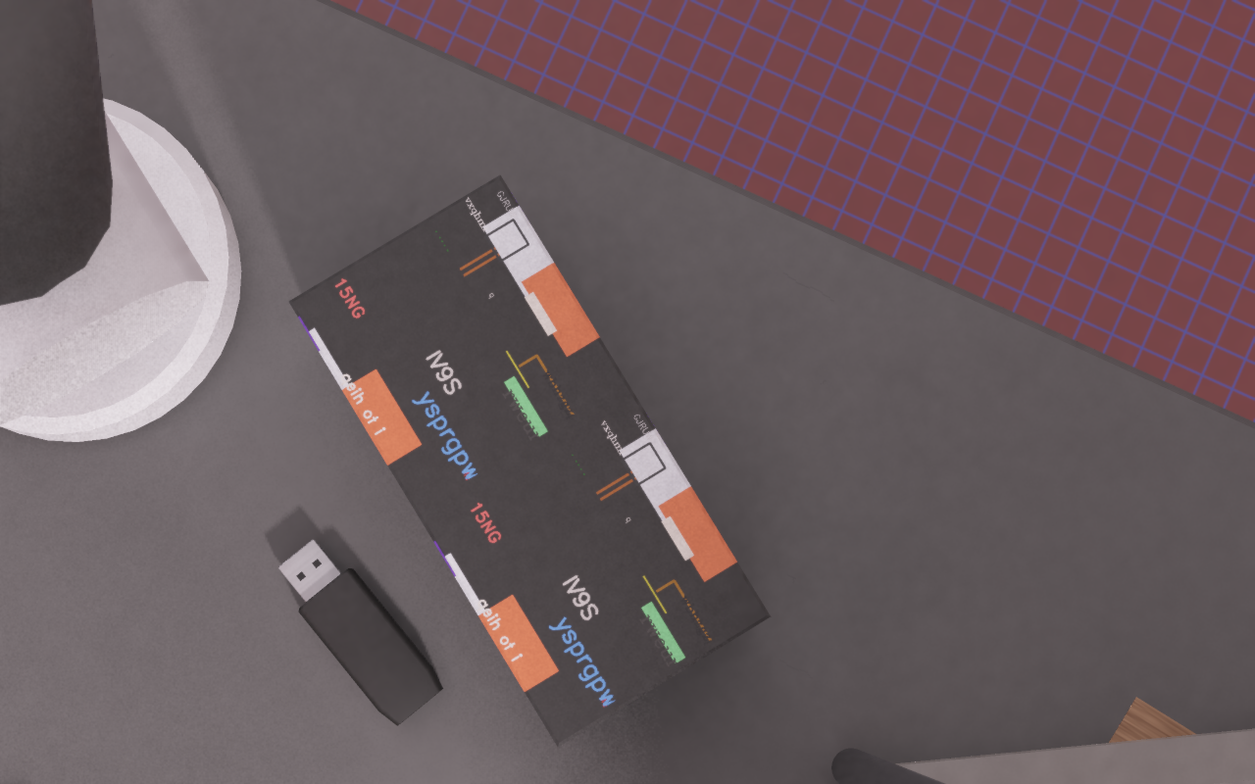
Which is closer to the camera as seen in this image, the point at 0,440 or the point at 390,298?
the point at 390,298

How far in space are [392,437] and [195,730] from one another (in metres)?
0.121

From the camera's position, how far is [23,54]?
17.92 inches

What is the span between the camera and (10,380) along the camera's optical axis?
62.9 centimetres

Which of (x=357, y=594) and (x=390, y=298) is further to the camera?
(x=357, y=594)

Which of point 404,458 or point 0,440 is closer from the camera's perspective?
point 404,458

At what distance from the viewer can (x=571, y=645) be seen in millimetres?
665

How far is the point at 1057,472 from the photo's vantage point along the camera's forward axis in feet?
2.463

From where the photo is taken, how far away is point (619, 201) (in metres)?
0.755

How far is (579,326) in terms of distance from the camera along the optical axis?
0.672 metres

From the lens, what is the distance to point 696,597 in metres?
0.667

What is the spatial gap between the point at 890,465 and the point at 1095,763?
3.72 inches

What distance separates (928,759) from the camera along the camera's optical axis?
74.3cm

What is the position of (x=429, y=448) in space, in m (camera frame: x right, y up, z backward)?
(-0.047, -0.013, -0.669)

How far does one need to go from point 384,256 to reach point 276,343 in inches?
3.45

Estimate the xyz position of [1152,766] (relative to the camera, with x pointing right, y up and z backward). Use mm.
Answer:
(137, -98, -735)

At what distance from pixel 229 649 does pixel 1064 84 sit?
3.141 ft
